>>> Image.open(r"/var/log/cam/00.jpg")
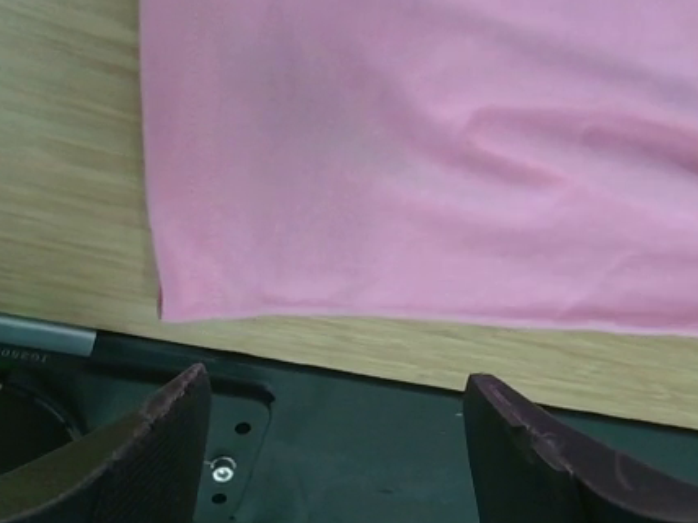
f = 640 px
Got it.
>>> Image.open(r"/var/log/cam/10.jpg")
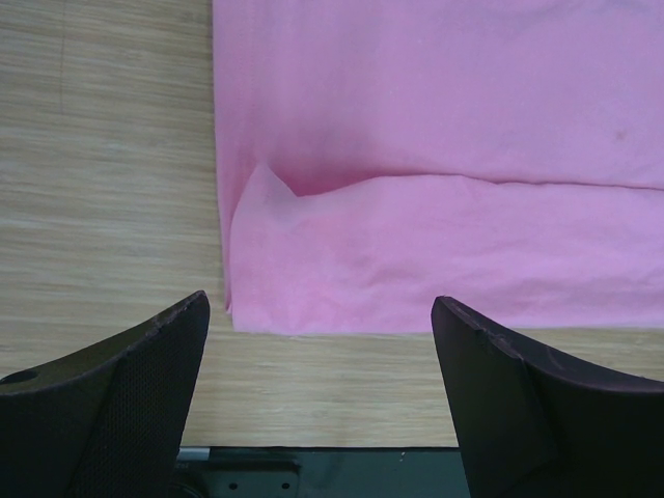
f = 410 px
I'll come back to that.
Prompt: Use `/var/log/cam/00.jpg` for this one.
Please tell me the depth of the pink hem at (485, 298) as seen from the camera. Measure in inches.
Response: 10 in.

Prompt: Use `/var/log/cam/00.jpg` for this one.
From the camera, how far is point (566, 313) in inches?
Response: 10 in.

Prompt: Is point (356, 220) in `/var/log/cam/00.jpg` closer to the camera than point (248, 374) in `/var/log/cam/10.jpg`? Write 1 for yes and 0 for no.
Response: 1

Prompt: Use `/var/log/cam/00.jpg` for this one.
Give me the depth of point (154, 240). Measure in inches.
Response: 9 in.

